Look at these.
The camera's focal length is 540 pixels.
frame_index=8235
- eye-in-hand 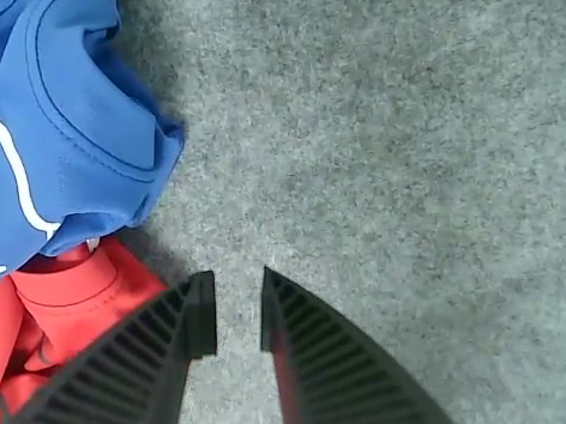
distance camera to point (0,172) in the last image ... 0.19 m
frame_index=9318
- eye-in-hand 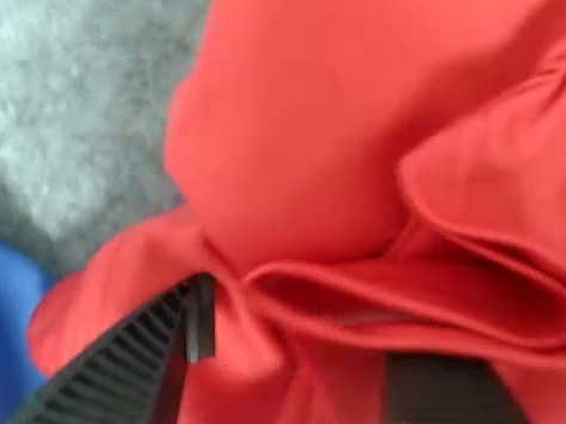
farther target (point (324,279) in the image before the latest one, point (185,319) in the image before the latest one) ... point (324,279) in the image before the latest one
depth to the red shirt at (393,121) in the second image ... 0.11 m
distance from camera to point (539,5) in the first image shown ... 0.23 m
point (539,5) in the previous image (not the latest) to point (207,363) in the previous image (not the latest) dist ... 0.22 m
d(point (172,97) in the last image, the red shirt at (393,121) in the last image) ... 0.05 m
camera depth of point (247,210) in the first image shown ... 0.25 m
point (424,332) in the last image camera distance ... 0.10 m
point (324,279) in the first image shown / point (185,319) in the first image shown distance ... 0.15 m
